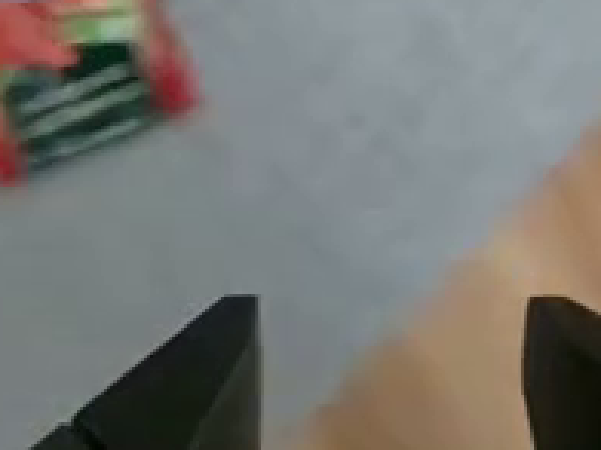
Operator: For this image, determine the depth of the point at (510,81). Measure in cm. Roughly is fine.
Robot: 31 cm or so.
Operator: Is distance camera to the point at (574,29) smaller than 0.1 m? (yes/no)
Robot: No.
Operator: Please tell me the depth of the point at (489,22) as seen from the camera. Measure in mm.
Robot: Maybe 309 mm.
